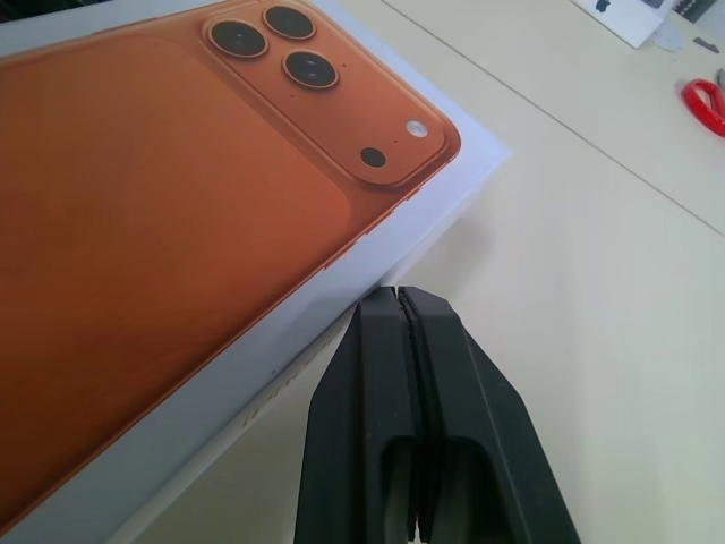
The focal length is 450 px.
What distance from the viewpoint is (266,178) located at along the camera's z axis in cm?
10.0

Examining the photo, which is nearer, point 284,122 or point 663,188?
point 284,122

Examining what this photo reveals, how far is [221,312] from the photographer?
81mm

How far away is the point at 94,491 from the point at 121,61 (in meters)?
0.092

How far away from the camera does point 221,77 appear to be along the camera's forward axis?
0.112 meters

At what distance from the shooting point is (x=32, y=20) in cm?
10.4

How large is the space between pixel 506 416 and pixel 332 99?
92 millimetres

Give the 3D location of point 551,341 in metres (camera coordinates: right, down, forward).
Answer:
(0.074, 0.027, 0.169)

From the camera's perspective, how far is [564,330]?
17.4cm

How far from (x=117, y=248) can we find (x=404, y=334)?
0.055m

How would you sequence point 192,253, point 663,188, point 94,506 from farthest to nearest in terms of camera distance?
point 663,188, point 192,253, point 94,506

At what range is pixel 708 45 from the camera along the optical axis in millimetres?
483

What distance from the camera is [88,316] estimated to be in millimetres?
75

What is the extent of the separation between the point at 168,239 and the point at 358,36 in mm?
92

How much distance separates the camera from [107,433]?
67 mm

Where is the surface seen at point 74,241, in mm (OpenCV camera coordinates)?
(-51, -5, 80)

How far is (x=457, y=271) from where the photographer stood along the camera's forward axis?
6.69 inches

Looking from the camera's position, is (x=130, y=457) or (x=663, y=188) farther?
(x=663, y=188)

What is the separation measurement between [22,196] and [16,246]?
10mm

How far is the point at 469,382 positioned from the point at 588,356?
5.14 inches

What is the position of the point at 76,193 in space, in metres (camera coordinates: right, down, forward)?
(-0.053, -0.015, 0.084)

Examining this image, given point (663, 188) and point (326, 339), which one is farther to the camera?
point (663, 188)

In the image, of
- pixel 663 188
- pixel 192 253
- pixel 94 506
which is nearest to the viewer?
pixel 94 506
